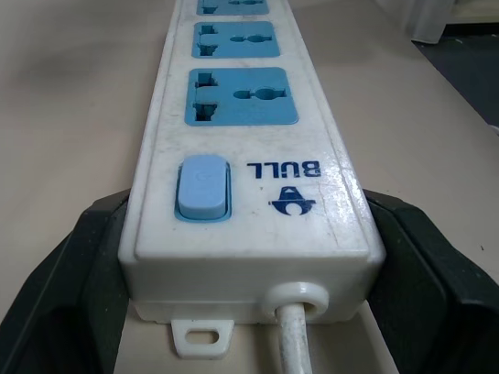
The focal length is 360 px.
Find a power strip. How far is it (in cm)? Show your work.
Location: (247, 109)
Opposite edges: (129, 200), (336, 128)
Size in the image = √((336 − 129)² + (200 − 128)²) = 219 px
True size ≈ 6.0 cm
Depth = focal length × true size / size in the image = 360 × 6.0 / 219 = 9.9 cm
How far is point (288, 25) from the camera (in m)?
0.152
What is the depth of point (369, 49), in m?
0.203
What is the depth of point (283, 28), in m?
0.149
